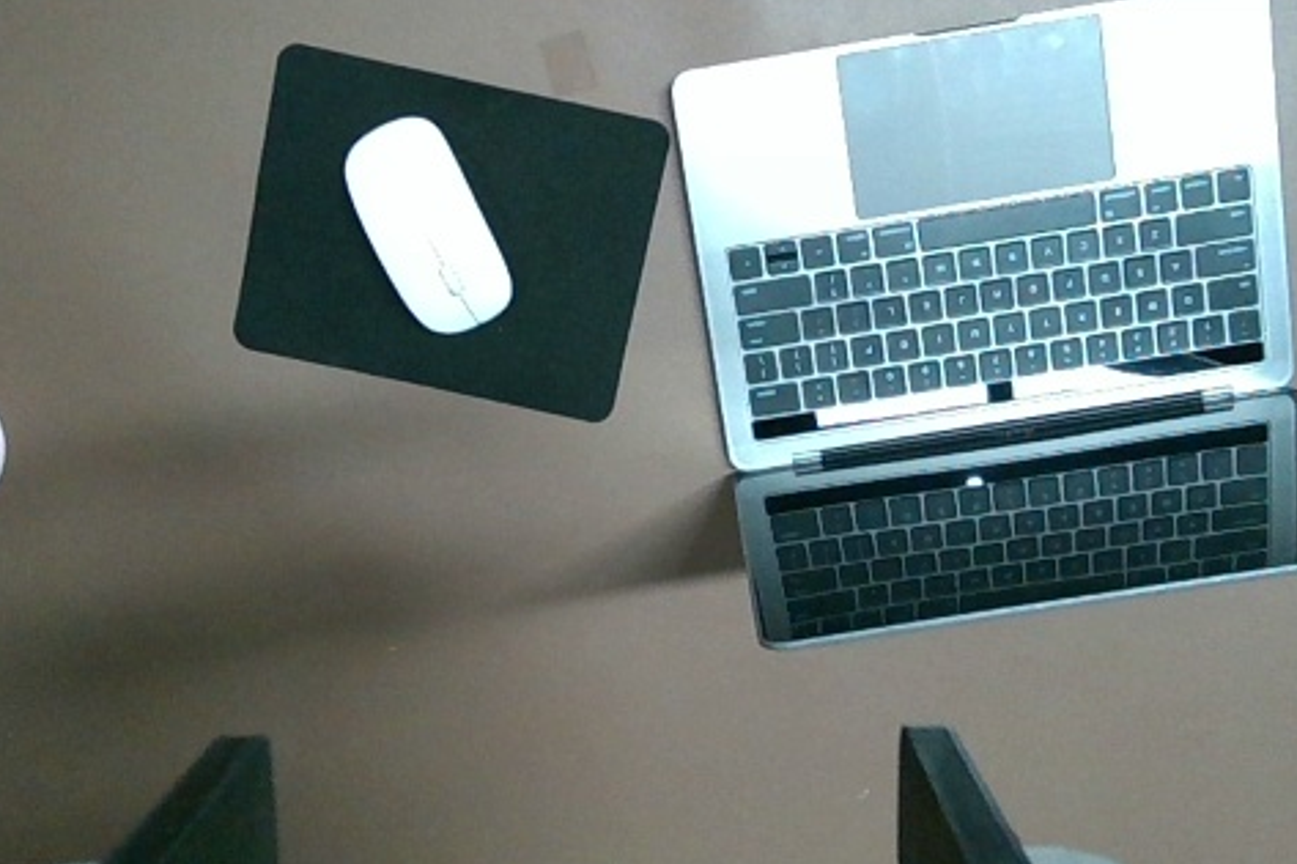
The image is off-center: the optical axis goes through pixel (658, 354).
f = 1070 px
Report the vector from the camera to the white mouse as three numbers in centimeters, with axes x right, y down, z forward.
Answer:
(-11.6, -6.7, 53.3)
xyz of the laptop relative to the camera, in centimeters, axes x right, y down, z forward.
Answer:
(18.0, -6.2, 54.7)
